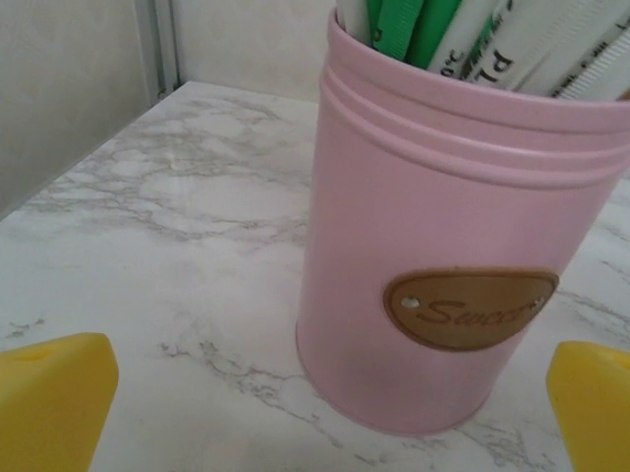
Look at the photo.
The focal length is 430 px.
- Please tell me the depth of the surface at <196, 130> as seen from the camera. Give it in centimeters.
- Estimated at 39.6 centimeters.
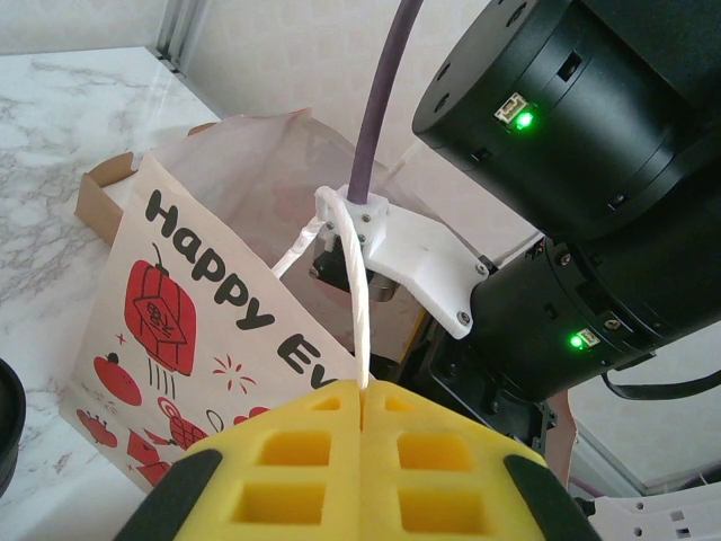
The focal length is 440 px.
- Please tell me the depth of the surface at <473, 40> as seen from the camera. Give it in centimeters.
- Estimated at 12.9 centimeters.
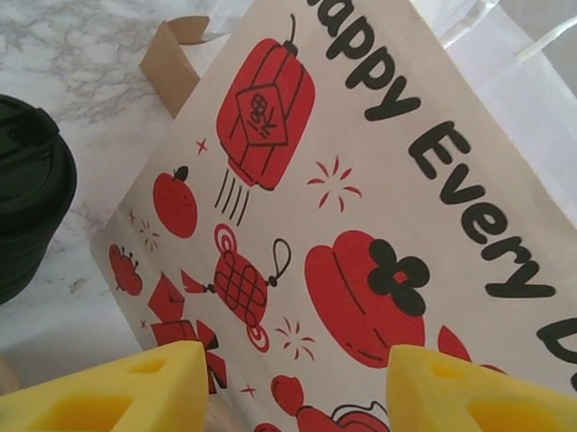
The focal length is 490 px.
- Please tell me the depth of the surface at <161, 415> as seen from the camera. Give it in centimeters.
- Estimated at 6.7 centimeters.
